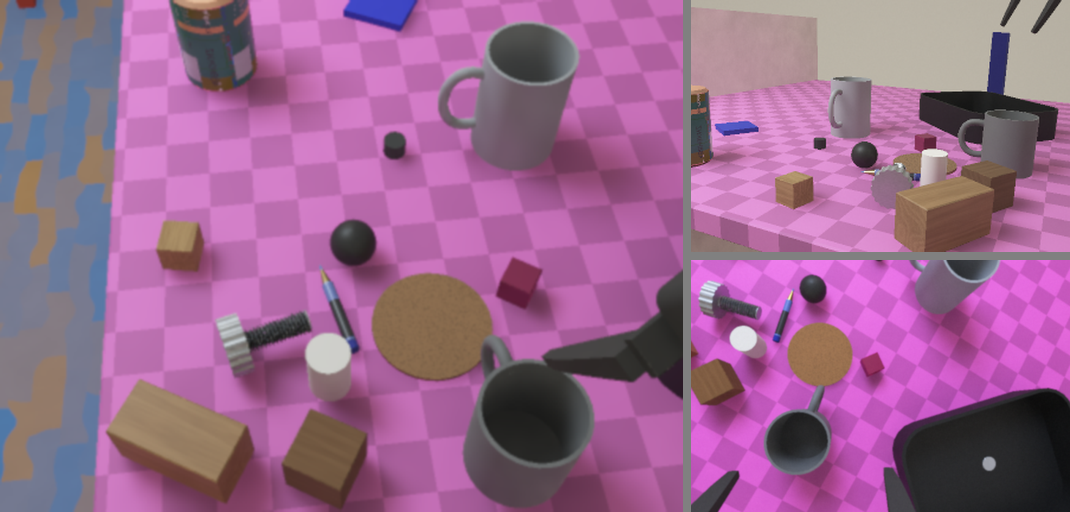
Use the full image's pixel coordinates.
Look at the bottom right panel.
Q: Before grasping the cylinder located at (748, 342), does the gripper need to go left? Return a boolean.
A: True
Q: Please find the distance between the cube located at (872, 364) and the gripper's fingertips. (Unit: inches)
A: Around 9 inches, I'd say.
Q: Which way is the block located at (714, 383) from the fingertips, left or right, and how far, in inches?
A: 6 inches to the left to line up with the block located at (714, 383).
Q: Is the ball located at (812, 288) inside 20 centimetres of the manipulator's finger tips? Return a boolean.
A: False
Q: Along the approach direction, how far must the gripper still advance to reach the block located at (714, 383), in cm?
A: 17 centimetres.
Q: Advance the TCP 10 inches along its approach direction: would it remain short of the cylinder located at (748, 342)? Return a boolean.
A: False
